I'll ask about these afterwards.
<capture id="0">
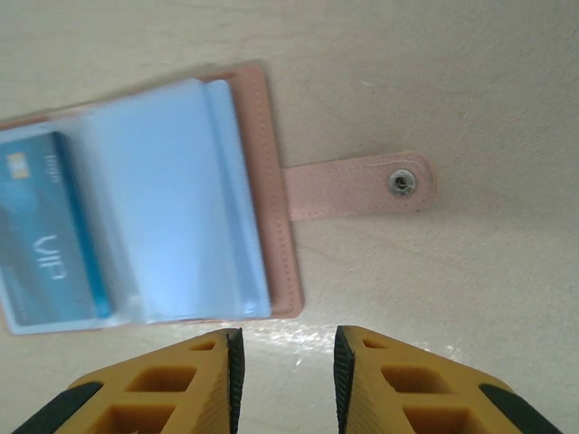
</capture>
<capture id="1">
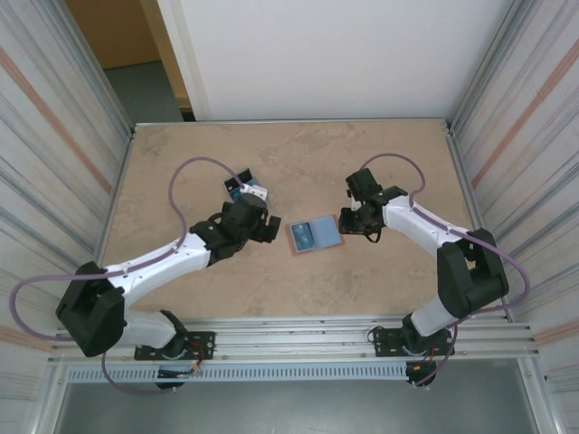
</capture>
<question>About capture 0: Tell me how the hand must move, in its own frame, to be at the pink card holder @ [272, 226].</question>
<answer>0.8 cm to the left, 0.1 cm up, 6.3 cm forward</answer>
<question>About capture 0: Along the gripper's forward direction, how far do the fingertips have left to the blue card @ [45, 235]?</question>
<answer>7.2 cm</answer>
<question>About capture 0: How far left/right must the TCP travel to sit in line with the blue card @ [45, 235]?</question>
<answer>11.4 cm to the left</answer>
